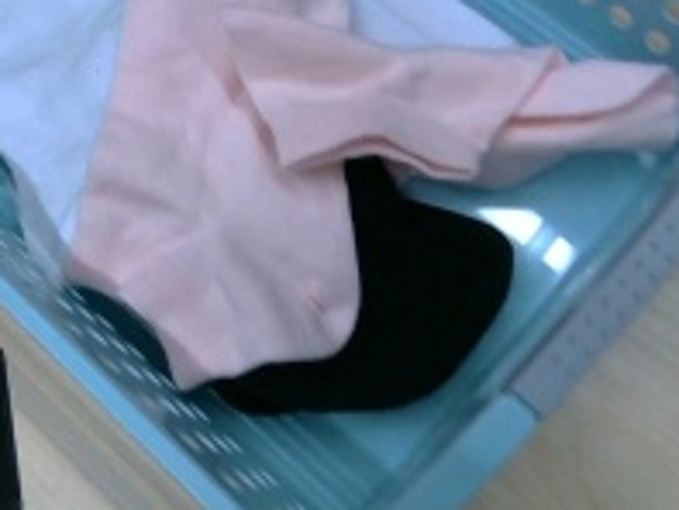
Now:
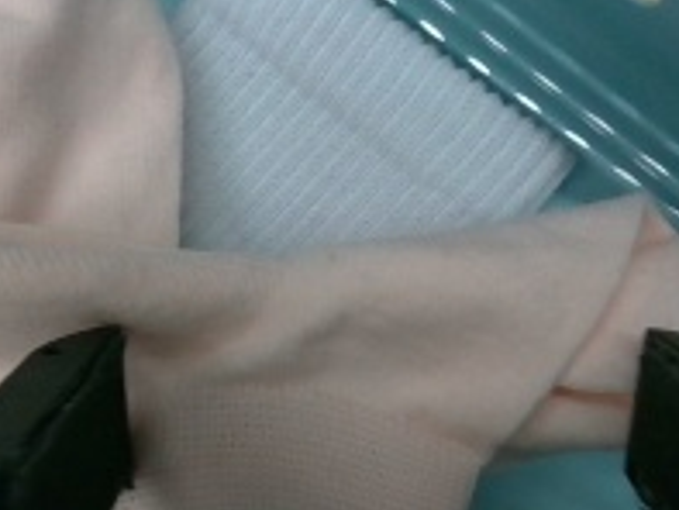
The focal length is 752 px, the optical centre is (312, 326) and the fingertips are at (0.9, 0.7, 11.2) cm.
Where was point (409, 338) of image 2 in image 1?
[454, 86]
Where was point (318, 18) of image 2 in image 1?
out of view
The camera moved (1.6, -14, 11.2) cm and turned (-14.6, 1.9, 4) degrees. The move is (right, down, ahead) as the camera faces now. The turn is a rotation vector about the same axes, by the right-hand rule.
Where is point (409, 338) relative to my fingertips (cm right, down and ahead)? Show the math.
In image 1: (454, 86)
Lens distortion: small
Corrected for the turn = (454, 86) rotated by (14.6, -1.9, -4) degrees = (418, -157)
Parallax in y = -157 − 338 = -495 px
Pixels from centre = -157 − 326 = -483 px
Depth = (focal length × move down − pixels from centre × move ahead) ÷ parallax = (752 × (-14) − (-483) × 11.2) ÷ (-495) = (-10528 − (-5409.6)) ÷ (-495) = -5118.4 ÷ (-495) = 10.3 cm
Right of the camera = (x − centre x) × depth ÷ focal length = (409 − 312) × 10.3 ÷ 752 = 1.3 cm
Down from the camera = (y − centre y) × depth ÷ focal length = (338 − 326) × 10.3 ÷ 752 = 0.2 cm
From the fingertips = (right, down, depth) − fingertips = (1.3, 0.2, 10.3) − (0.9, 0.7, 11.2) = (0.4, -0.5, -0.9) cm
Between the fingers? yes
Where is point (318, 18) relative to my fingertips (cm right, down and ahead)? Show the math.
In image 1: out of view, so can't triangulate
Estimated depth ≈ 12.5 cm
Right of the camera = (x − centre x) × depth ÷ focal length = (318 − 312) × 12.5 ÷ 752 = 0.1 cm
Down from the camera = (y − centre y) × depth ÷ focal length = (18 − 326) × 12.5 ÷ 752 = -5.1 cm
From the fingertips = (right, down, depth) − fingertips = (0.1, -5.1, 12.5) − (0.9, 0.7, 11.2) = (-0.8, -5.8, 1.3) cm
Between the fingers? no
